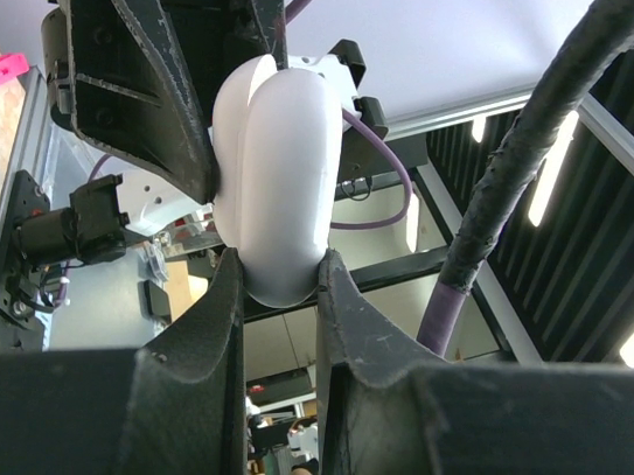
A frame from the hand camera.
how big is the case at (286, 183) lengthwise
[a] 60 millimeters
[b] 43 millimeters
a
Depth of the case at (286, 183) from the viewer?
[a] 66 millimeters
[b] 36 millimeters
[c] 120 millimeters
c
